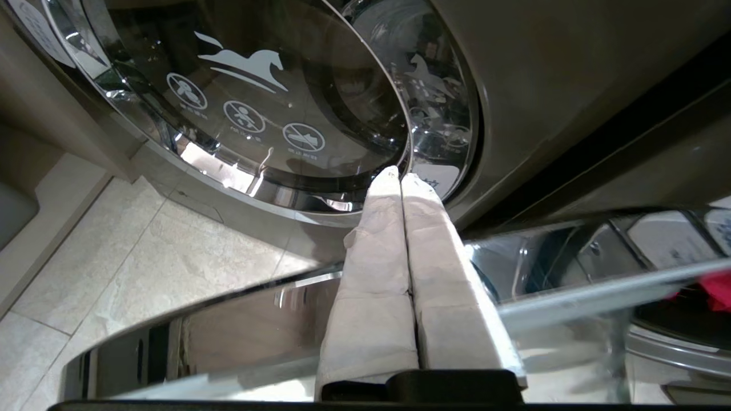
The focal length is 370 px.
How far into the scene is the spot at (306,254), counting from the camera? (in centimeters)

89.3

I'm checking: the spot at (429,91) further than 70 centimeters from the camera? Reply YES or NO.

NO

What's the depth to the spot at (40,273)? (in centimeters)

88.6

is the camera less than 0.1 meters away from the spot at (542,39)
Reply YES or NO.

NO

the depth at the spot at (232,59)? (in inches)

13.7

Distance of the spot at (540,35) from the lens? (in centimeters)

23.4

